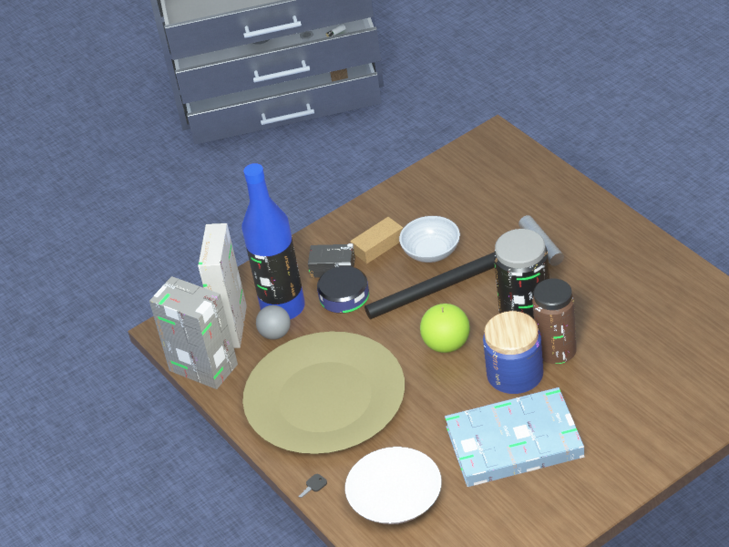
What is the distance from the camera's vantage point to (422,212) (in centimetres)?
306.9

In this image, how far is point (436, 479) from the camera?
2.599 m

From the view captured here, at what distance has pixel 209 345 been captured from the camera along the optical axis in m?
2.762

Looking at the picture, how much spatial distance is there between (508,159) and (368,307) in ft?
1.473

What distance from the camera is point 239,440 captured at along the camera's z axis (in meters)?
2.738

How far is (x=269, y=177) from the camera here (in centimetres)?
427.1

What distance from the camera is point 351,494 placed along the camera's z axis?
8.532ft

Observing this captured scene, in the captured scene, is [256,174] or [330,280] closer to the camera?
[256,174]

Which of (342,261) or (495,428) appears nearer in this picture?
(495,428)

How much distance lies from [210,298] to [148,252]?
4.642 feet

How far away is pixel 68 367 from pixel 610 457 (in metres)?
1.624

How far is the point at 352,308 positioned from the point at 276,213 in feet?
0.743

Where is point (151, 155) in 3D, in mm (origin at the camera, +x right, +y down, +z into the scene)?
(-533, -296, 4387)

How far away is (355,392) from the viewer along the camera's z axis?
2.777 metres

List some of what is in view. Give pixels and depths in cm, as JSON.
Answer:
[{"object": "bowl", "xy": [393, 485], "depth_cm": 263.2}, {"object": "jar", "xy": [513, 353], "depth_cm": 267.3}]

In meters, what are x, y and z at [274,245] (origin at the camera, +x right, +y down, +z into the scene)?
(-0.144, -0.044, 2.802)

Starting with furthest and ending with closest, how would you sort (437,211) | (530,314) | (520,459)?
(437,211)
(530,314)
(520,459)

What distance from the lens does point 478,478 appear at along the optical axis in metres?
2.609
